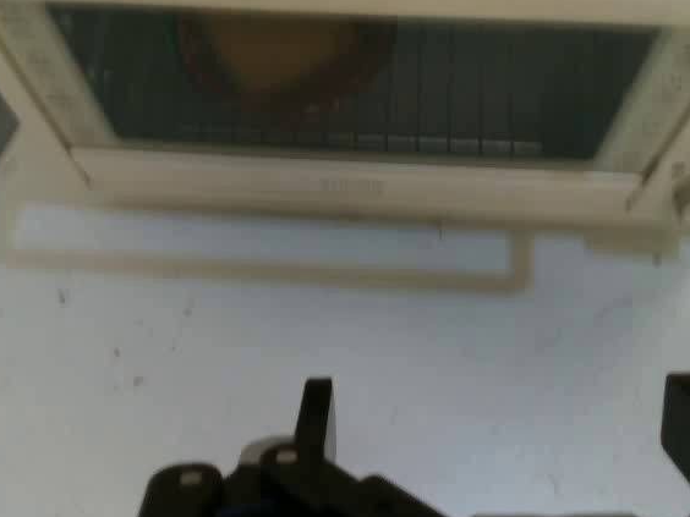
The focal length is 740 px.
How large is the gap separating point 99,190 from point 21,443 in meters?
0.185

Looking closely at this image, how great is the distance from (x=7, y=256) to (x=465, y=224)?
13.63 inches

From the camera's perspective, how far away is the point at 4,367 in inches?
20.86

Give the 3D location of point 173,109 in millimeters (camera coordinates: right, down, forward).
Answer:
(-110, -96, 481)

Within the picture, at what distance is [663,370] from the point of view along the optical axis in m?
0.519

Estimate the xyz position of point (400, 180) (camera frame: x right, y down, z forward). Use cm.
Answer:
(3.9, -5.5, 51.3)

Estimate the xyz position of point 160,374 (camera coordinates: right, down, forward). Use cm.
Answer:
(-13.0, 8.2, 52.6)

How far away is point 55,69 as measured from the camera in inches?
17.42

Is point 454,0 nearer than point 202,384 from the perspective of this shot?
Yes

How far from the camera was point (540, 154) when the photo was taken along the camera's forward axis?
490 millimetres

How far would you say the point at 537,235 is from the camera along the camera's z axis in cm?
56.3

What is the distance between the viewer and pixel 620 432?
50.3 cm

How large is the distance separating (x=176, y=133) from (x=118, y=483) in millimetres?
237

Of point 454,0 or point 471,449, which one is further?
point 471,449

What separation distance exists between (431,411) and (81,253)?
0.286 metres

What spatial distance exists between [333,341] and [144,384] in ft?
0.443

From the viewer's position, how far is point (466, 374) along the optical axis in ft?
1.707

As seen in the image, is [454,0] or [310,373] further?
[310,373]

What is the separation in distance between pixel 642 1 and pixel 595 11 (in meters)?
0.022

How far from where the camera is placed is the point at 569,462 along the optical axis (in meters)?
0.495

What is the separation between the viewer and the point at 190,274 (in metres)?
0.556
